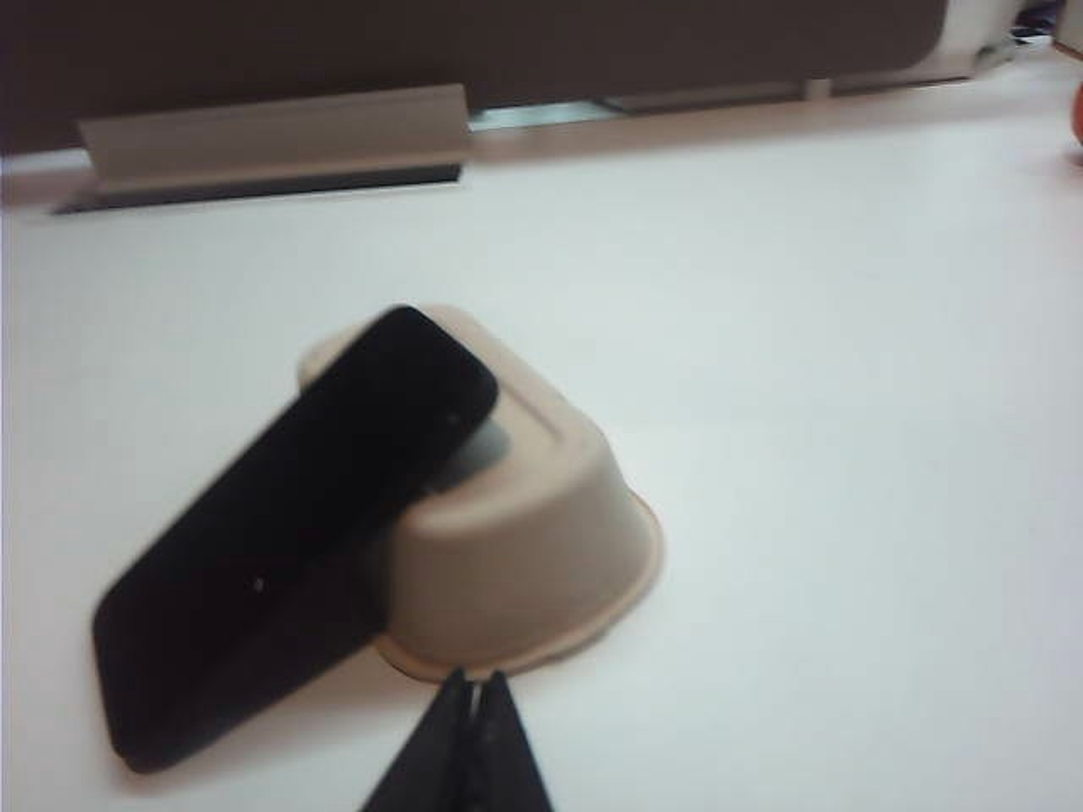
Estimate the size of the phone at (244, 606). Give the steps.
Actual span: about 16.2 cm
Edge pixels: (111, 740), (485, 367)
Apparent span = sqrt((485 - 111)^2 + (740 - 367)^2) = 528 px
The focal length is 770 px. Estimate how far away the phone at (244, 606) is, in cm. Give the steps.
Distance = focal length * actual span / apparent span = 770 * 16.2 / 528 = 23.6 cm
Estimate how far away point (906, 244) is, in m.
0.477
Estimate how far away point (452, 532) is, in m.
0.241
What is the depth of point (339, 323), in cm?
46.7
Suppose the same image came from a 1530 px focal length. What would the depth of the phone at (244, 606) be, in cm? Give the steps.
Distance = focal length * actual span / apparent span = 1530 * 16.2 / 528 = 46.9 cm
